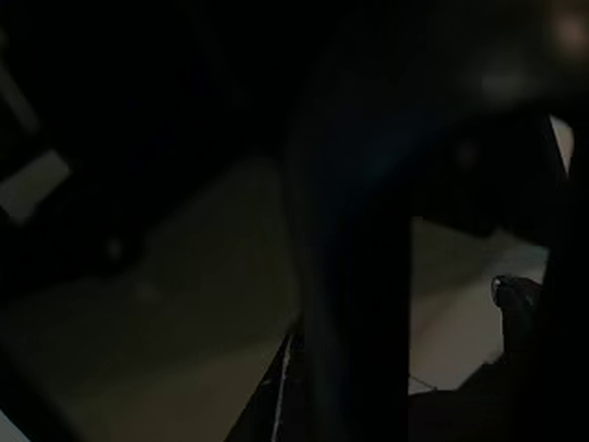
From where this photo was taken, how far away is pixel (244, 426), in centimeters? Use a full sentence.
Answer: The estimated depth of pixel (244, 426) from the camera is 7.4 centimeters.
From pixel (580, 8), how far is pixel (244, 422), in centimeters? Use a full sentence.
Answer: The real-world distance between pixel (580, 8) and pixel (244, 422) is approximately 5.1 centimeters.
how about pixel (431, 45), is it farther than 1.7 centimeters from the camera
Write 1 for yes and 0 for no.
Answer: 1
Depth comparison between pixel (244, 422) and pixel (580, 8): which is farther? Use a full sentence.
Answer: Of pixel (244, 422) and pixel (580, 8), the more remote from the camera is pixel (244, 422).
